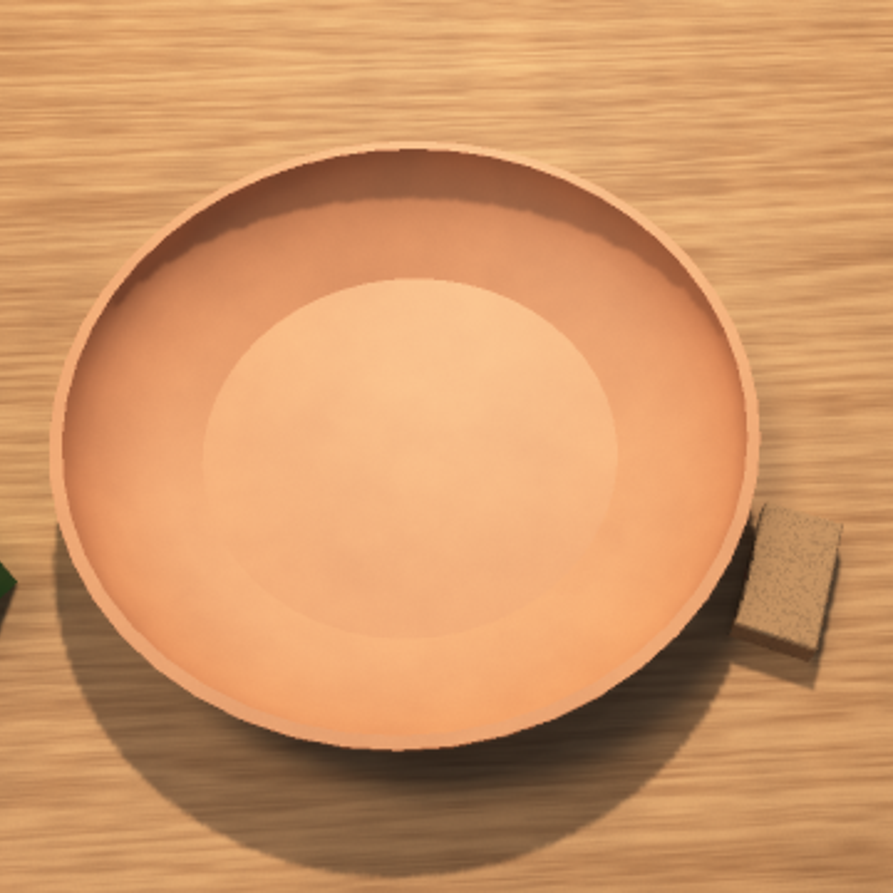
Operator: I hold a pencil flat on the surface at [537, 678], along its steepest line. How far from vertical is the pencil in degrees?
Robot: 57°.
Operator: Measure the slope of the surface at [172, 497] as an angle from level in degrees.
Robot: 23°.
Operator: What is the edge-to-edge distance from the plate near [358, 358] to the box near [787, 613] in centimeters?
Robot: 1.7cm.
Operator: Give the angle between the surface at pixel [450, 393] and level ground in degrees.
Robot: 0°.
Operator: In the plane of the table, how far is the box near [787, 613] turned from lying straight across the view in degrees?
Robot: 70°.
